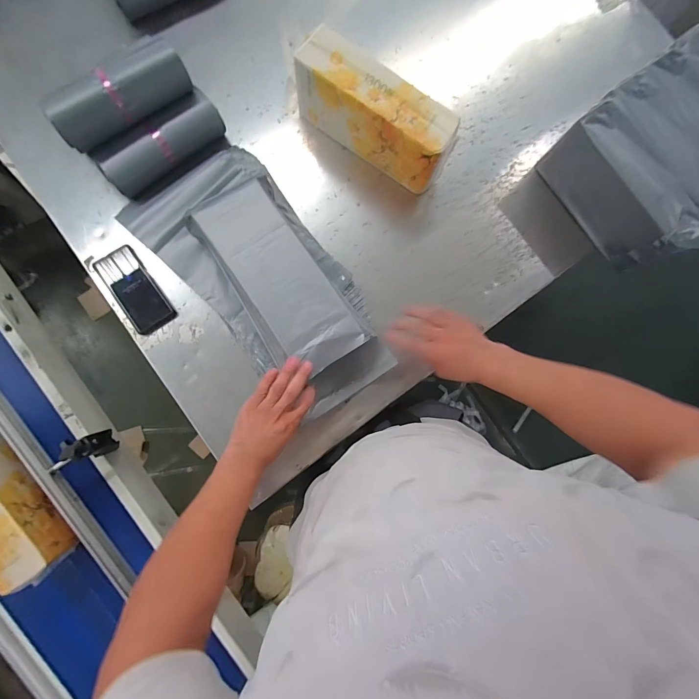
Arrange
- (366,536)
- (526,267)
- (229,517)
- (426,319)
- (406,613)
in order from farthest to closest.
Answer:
(526,267), (426,319), (229,517), (366,536), (406,613)

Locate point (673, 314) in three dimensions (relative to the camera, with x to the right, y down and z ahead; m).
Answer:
(0.982, -0.106, 1.044)

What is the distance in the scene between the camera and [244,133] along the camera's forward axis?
0.72 m

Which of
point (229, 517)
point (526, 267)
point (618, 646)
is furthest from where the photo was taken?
point (526, 267)

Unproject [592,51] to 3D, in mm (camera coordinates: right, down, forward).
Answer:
(587, -719, 831)

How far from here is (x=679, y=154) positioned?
0.63 m

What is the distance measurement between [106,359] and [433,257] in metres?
1.41

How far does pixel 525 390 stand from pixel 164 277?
0.65 m

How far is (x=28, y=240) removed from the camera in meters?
1.32

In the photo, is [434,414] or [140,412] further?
[140,412]

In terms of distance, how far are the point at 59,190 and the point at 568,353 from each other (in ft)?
5.22

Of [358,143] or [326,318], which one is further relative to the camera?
[358,143]

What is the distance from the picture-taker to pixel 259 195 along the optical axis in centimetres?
59.8

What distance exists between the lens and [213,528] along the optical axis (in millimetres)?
431

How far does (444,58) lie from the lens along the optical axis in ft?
2.58

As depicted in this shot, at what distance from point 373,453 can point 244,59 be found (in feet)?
2.83

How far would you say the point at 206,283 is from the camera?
2.158 feet

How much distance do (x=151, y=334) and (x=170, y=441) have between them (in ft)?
3.23

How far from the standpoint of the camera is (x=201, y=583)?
1.294ft

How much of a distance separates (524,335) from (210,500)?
138.0cm

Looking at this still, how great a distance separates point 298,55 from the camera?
0.61 meters

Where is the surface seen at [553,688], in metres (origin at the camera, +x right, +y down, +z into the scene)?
(0.092, 0.153, 0.156)

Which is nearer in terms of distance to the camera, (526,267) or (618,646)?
(618,646)
